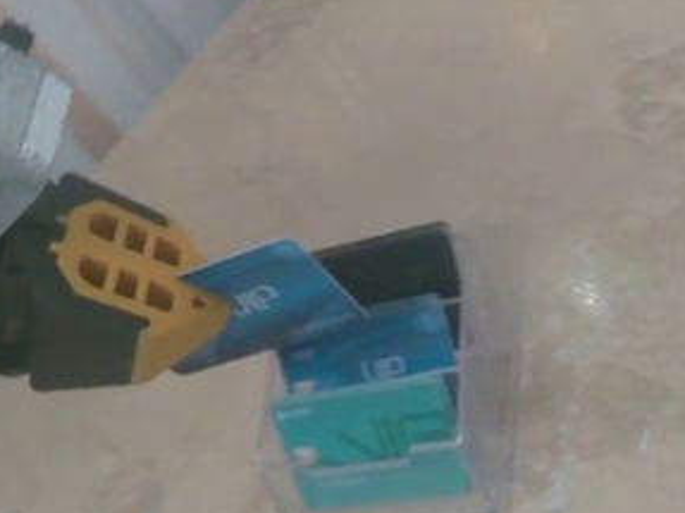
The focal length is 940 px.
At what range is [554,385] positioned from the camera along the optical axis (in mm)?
427

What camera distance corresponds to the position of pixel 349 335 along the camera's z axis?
1.418 feet

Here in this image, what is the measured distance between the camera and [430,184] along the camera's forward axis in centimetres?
57.3

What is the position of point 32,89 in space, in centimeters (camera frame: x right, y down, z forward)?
(-8.3, -4.5, 26.1)

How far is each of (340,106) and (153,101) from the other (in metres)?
0.29

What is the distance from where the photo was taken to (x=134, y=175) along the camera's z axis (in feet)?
2.56

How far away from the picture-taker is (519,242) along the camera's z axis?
1.641 feet

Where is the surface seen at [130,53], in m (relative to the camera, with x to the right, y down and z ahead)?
(-0.196, -0.189, 0.896)

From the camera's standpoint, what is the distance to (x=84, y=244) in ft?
1.02

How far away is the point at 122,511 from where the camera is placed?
0.52 meters

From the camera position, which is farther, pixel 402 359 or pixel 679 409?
pixel 402 359

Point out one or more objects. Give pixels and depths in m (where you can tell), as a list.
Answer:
- clear box (390,430)
- blue card (270,289): 0.337 m

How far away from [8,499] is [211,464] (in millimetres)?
151

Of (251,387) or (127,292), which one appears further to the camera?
(251,387)

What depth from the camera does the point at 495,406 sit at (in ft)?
1.40

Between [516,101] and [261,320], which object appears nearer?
[261,320]

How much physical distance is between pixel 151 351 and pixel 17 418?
0.35 metres

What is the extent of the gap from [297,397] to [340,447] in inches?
1.18
